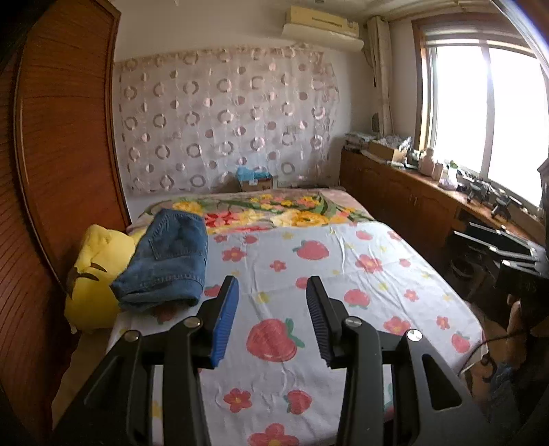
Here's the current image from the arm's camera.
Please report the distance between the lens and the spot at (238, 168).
approx. 7 ft

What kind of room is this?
It looks like a bedroom with a large bed in the middle.

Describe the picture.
Dark gripper fingers reach over a bed with a white sheet printed with red fruit and flowers, with folded dark blue fabric and something yellow on the left, a patterned curtain at the back, and wooden cabinets below a window on the right.

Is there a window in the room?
Yes, there is a bright window on the right.

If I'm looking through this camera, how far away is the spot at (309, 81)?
approx. 6 ft

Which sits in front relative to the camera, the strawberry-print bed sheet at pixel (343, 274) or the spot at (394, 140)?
the strawberry-print bed sheet at pixel (343, 274)

